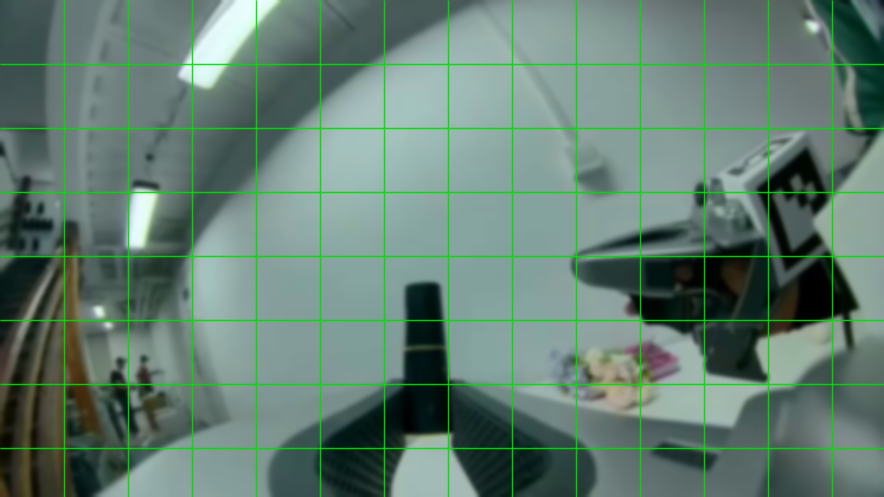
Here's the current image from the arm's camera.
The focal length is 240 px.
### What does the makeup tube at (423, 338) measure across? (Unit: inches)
approximately 0.8 in

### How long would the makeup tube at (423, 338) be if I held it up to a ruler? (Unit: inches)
approximately 2.9 in

